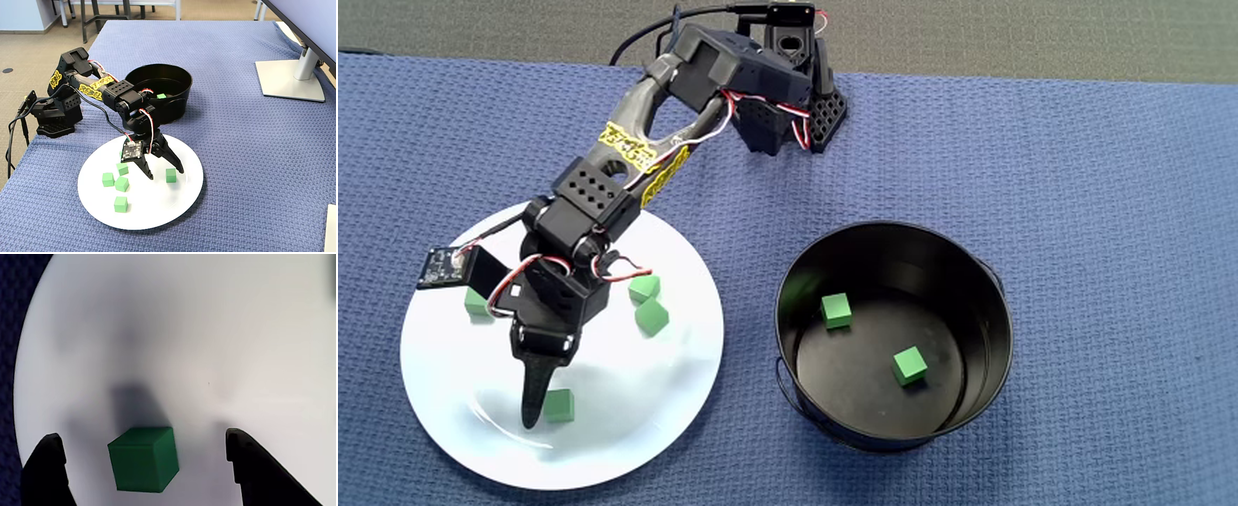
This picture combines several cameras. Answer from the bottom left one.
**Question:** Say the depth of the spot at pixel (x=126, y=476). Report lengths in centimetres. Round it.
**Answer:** 11

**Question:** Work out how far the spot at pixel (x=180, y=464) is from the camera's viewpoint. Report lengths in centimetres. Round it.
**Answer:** 13

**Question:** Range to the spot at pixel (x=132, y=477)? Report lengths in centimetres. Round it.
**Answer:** 11

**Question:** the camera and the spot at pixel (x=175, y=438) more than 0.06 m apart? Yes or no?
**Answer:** yes

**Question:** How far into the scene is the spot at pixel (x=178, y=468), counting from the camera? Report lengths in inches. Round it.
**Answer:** 5

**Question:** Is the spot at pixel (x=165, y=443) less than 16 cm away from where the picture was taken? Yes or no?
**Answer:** yes

